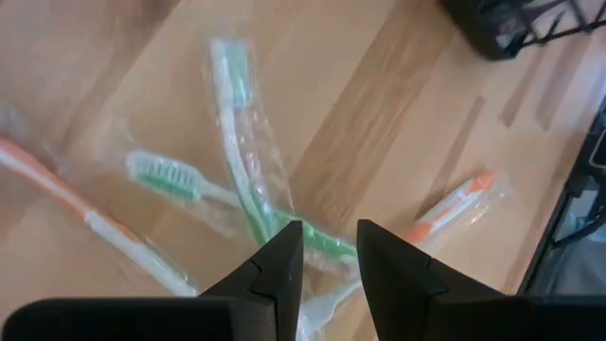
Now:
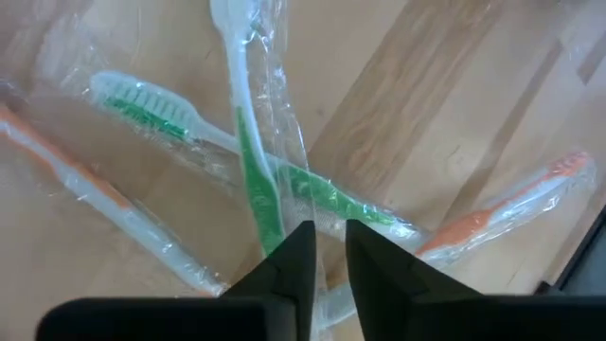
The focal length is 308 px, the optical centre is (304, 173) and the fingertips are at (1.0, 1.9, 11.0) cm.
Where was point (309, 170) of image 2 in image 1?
[289, 212]
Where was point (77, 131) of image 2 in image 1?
[102, 185]
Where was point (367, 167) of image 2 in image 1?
[331, 203]
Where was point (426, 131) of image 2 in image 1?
[378, 171]
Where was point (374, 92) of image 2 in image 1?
[332, 142]
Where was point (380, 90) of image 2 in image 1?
[337, 140]
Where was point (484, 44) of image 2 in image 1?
[418, 101]
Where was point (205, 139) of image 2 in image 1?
[209, 196]
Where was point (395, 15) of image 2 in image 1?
[343, 84]
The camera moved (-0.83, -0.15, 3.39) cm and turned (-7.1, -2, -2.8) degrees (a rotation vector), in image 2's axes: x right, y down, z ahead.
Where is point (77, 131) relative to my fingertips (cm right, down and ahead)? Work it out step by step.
Same point in image 1: (102, 185)
Lens distortion: small
Without the rotation = (102, 185) rotated by (7.1, 2, 2.8) degrees = (117, 137)
Parallax in x = 117 - 77 = 40 px
Pixels from centre = 117 - 304 = -187 px
Depth = (focal length · move right - pixels from centre · move ahead) / parallax = (308 · (-0.83) - (-187) · 3.39) / 40 = (-255.64 - (-633.93)) / 40 = 378.29 / 40 = 9.5 cm
Right of the camera = (x - centre x) · depth / focal length = (77 - 304) · 9.5 / 308 = -7.0 cm
Down from the camera = (y - centre y) · depth / focal length = (131 - 173) · 9.5 / 308 = -1.3 cm
Offset = (right, down, depth) - fingertips = (-7.0, -1.3, 9.5) - (1.0, 1.9, 11.0) = (-8.0, -3.2, -1.5) cm
Between the fingers? no
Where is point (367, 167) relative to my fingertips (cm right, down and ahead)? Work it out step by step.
Same point in image 1: (331, 203)
Lens distortion: small
Without the rotation = (331, 203) rotated by (7.1, 2, 2.8) degrees = (341, 166)
Parallax in x = 341 - 367 = -26 px
Pixels from centre = 341 - 304 = 37 px
Depth = (focal length · move right - pixels from centre · move ahead) / parallax = (308 · (-0.83) - 37 · 3.39) / (-26) = (-255.64 - 125.43) / (-26) = -381.07 / (-26) = 14.7 cm
Right of the camera = (x - centre x) · depth / focal length = (367 - 304) · 14.7 / 308 = 3.0 cm
Down from the camera = (y - centre y) · depth / focal length = (167 - 173) · 14.7 / 308 = -0.3 cm
Offset = (right, down, depth) - fingertips = (3.0, -0.3, 14.7) - (1.0, 1.9, 11.0) = (2.0, -2.2, 3.7) cm
Between the fingers? no
